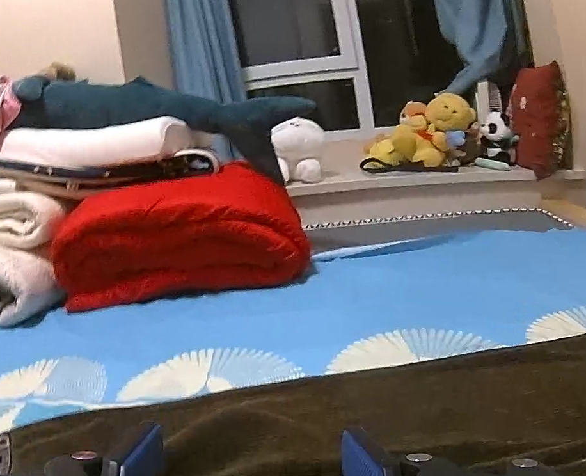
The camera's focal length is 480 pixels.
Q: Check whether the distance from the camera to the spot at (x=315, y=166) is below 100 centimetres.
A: nope
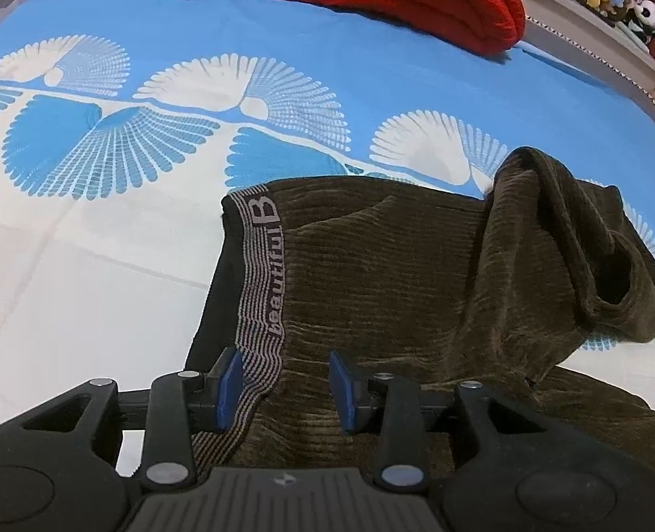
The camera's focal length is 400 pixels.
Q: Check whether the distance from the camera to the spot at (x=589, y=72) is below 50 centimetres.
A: nope
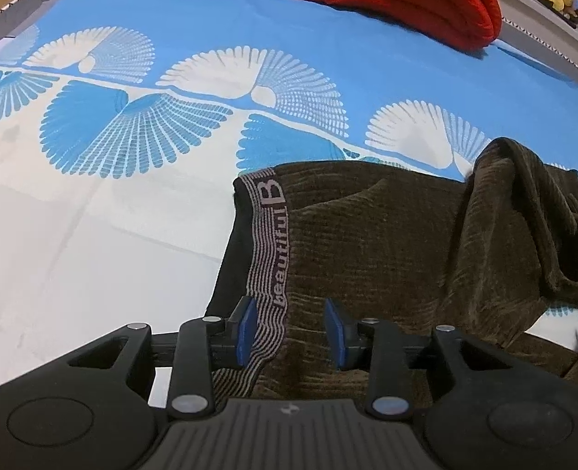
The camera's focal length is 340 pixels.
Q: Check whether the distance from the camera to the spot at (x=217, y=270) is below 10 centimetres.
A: nope
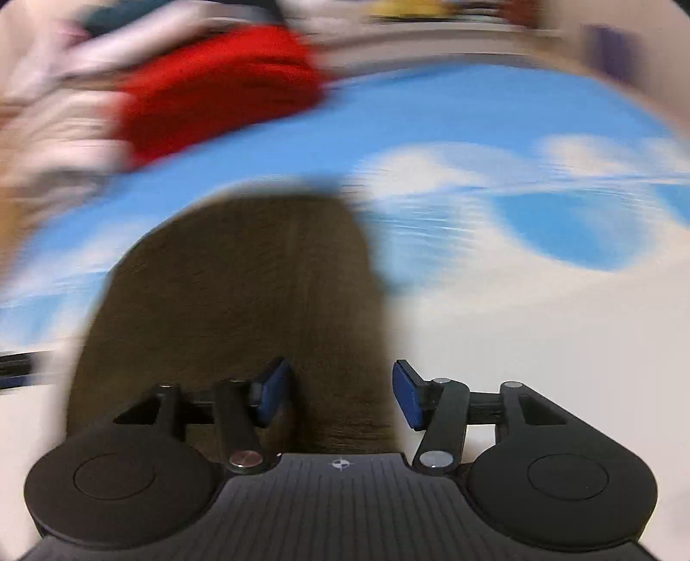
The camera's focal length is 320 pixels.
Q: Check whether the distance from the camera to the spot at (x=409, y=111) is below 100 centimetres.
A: yep
